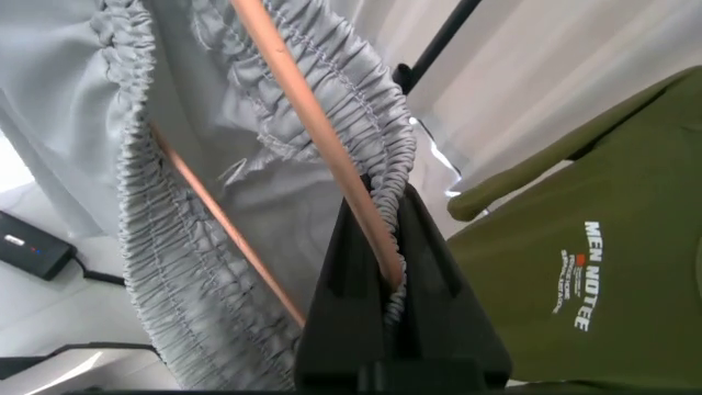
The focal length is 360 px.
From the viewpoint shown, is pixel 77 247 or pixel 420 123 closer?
pixel 77 247

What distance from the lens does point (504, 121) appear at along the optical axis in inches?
47.81

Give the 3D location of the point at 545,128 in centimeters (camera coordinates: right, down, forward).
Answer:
(61.3, -20.7, 107.8)

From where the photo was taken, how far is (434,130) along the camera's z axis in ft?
4.910

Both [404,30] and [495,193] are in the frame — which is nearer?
[495,193]

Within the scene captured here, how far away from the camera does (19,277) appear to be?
2.800 ft

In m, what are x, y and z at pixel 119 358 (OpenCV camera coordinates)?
(-0.436, 0.311, 0.666)

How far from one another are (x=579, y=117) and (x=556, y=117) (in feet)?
0.204

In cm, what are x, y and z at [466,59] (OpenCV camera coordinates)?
(42.2, -47.9, 123.5)

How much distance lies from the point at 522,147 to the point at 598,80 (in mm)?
294

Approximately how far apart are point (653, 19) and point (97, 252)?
1488 millimetres

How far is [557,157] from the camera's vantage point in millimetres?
552

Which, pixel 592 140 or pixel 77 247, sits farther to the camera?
pixel 77 247

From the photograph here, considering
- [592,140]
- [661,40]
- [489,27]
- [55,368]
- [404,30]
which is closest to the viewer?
[592,140]

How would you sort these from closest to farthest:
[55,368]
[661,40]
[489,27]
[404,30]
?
[55,368], [661,40], [489,27], [404,30]

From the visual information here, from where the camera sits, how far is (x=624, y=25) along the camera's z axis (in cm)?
84.2

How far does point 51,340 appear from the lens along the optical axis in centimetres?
82.8

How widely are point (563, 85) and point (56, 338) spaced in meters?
1.487

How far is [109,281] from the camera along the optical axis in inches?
36.13

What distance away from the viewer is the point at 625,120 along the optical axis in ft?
1.556

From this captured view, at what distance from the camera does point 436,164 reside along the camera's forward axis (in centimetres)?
150.3

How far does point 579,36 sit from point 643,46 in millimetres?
149

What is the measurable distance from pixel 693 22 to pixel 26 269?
1612 mm
